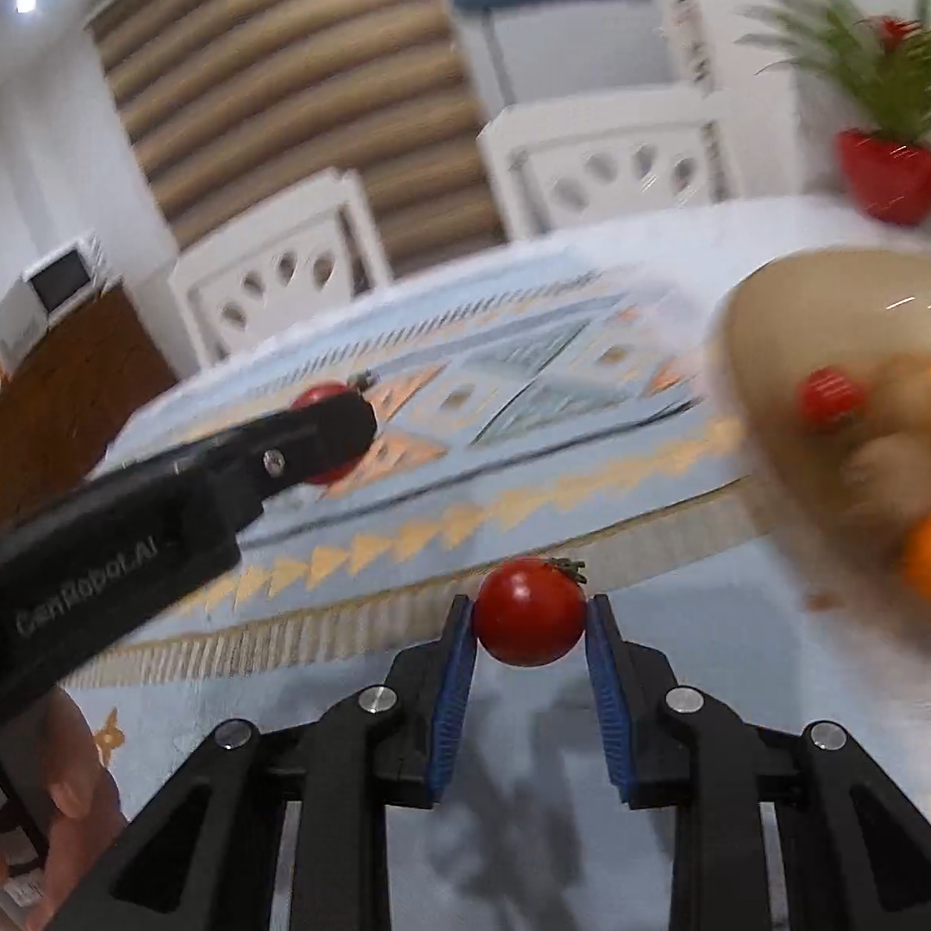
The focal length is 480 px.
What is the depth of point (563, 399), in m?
0.271
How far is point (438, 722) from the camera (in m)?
0.077
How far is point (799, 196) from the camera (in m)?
0.506
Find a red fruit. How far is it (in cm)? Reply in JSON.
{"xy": [529, 608], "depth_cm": 11.2}
